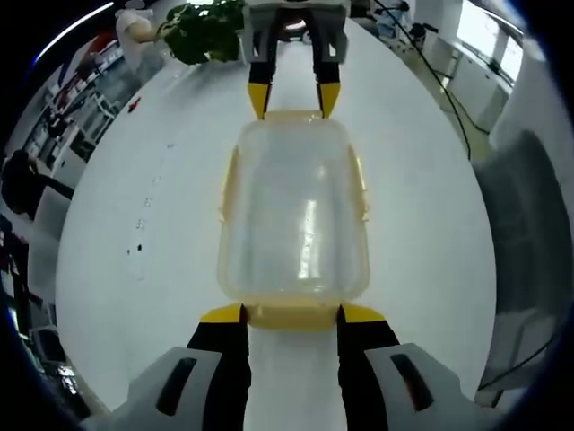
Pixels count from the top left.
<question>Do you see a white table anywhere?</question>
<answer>yes</answer>
